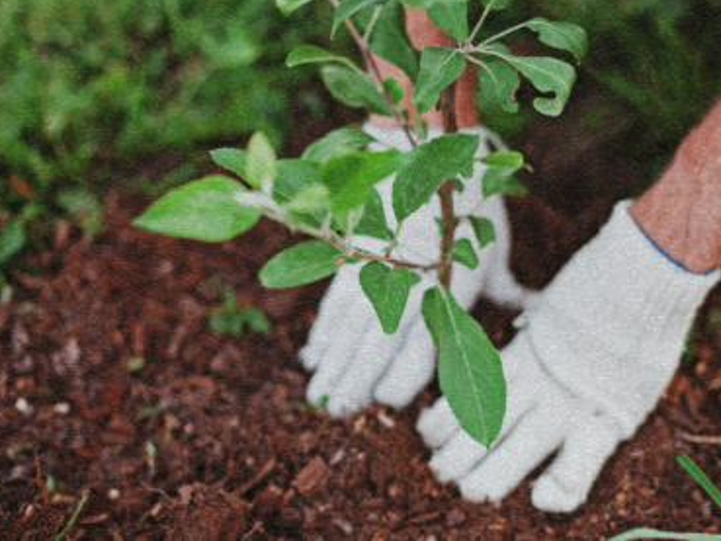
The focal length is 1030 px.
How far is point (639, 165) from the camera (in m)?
0.805
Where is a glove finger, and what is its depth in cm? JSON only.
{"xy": [516, 454], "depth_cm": 64.0}
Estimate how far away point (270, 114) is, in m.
0.830
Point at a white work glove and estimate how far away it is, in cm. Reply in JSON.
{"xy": [577, 370], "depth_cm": 64.4}
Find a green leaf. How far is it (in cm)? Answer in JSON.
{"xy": [466, 366], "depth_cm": 49.9}
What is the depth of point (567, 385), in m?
0.646
